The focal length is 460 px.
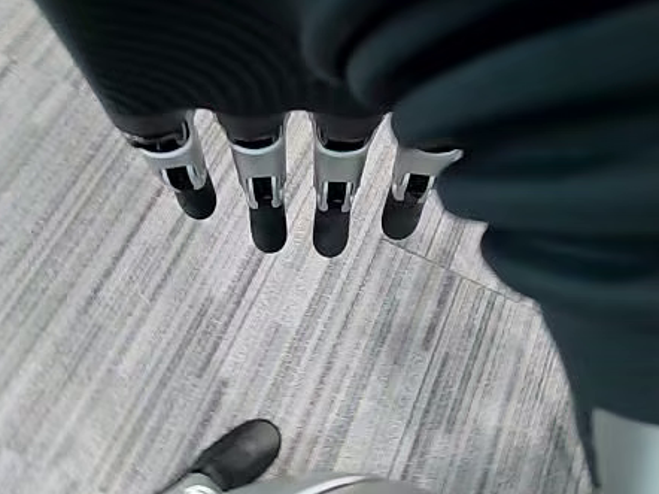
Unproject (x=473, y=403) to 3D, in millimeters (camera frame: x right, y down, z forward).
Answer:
(182, 199, 578)

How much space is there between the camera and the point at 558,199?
67 mm

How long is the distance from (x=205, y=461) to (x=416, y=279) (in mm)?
349

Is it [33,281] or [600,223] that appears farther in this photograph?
[33,281]

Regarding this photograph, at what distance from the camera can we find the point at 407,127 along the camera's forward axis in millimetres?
79

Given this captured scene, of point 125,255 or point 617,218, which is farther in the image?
point 125,255

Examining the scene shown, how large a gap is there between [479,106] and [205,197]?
0.419 ft

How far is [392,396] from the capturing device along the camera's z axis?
567 millimetres

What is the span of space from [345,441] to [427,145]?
20.37 inches

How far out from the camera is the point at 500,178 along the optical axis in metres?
0.074

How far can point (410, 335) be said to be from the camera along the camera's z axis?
1.971 ft

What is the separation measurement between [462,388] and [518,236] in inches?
21.73

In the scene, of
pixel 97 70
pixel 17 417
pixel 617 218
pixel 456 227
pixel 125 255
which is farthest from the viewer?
pixel 456 227

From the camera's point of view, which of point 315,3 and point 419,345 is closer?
point 315,3

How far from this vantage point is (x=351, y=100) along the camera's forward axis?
9.7 centimetres

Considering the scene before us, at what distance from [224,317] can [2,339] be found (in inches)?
9.92

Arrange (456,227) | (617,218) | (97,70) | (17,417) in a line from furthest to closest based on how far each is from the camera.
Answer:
(456,227)
(17,417)
(97,70)
(617,218)

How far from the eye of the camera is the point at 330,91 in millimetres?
92

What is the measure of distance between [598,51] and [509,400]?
0.611 m

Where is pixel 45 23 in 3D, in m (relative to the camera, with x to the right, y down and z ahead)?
(-0.400, -0.311, 0.694)

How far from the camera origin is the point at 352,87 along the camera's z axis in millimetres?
81

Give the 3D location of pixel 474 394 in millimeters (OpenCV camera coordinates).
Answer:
(185, 189, 583)

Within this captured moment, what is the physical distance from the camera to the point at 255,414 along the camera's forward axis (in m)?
0.535
